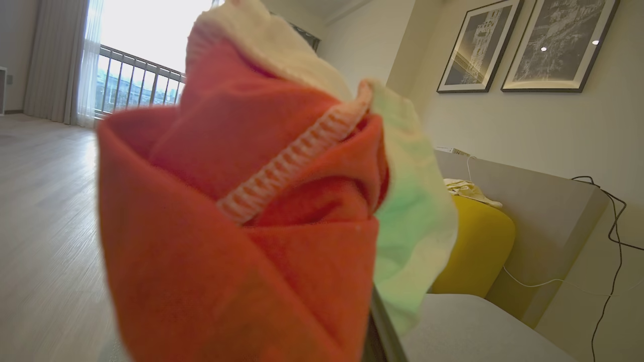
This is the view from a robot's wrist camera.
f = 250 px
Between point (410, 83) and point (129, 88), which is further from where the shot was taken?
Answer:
Point (129, 88).
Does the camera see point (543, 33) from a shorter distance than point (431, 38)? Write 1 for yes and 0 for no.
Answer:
1
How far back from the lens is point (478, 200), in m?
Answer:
About 1.08 m.
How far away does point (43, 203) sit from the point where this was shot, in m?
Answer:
About 1.15 m.
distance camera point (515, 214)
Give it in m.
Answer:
About 1.07 m.
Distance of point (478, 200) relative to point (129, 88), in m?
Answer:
About 3.71 m.
